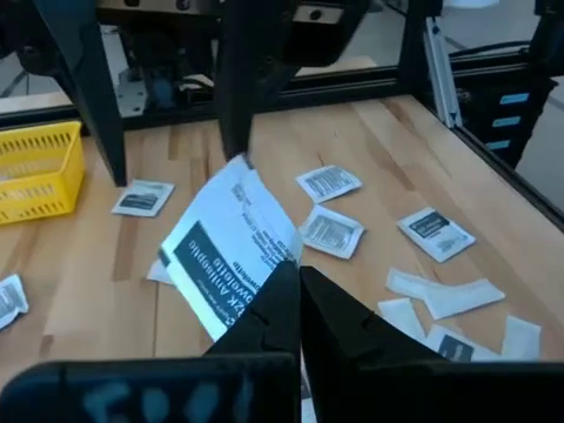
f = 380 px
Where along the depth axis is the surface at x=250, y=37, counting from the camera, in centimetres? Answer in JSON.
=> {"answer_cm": 13.8}
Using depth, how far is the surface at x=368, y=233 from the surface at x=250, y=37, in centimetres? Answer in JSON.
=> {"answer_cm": 25.2}
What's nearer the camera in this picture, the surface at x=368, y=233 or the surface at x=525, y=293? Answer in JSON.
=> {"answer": "surface at x=525, y=293"}
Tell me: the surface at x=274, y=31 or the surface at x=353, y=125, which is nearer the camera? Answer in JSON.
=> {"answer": "surface at x=274, y=31"}
